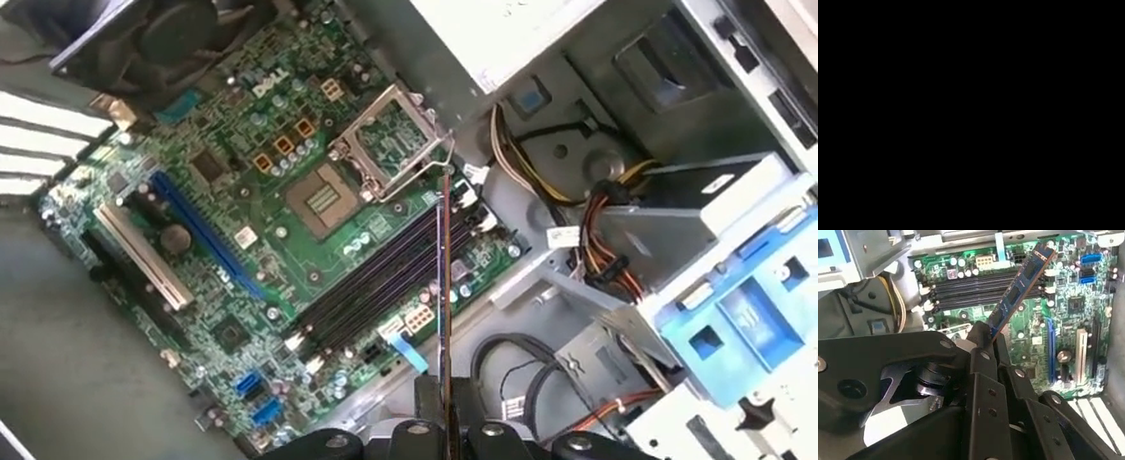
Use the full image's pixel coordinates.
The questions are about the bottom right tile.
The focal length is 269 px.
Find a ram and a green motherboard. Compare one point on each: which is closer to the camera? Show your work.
Ram: pixel (1021, 286), depth ≈ 14.2 cm
Green motherboard: pixel (1059, 319), depth ≈ 35.7 cm
Depths: 14.2 < 35.7
Closer to the camera: ram
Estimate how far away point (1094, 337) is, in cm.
36.3
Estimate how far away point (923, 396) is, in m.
0.108
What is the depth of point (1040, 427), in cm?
8.3
